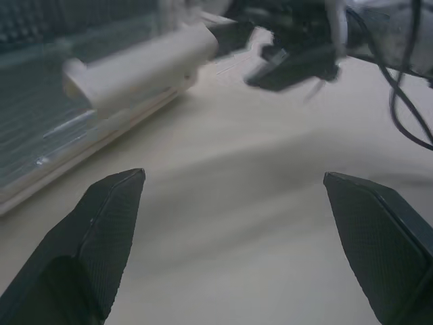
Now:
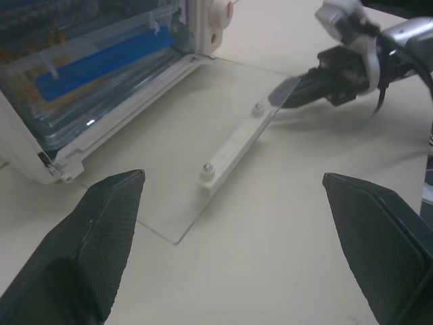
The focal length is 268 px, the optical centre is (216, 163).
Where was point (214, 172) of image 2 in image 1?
moved
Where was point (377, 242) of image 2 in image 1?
on the gripper
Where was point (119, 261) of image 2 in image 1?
on the gripper
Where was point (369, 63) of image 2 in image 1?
moved
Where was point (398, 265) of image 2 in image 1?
on the gripper
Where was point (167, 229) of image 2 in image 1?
hidden
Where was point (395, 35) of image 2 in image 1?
moved
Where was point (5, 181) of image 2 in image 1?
out of view
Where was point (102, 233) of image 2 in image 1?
on the gripper
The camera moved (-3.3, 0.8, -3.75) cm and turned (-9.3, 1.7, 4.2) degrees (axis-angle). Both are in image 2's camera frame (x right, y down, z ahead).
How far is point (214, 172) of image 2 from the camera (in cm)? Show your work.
Match in image 1: it moved, so can't triangulate
Depth ≈ 24.8 cm
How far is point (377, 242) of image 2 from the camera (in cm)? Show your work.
Match in image 1: it moves with the camera, so can't triangulate
Depth ≈ 7.0 cm
